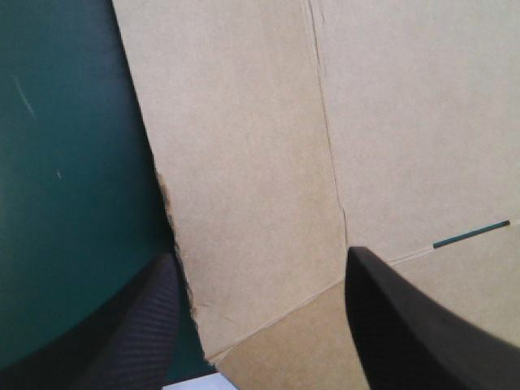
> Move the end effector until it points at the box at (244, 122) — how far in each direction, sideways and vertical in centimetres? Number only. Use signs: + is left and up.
[0.7, 2.4]
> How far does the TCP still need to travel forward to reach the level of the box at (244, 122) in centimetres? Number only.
10.1
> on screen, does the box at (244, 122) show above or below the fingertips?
above
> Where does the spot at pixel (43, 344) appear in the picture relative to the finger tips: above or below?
below
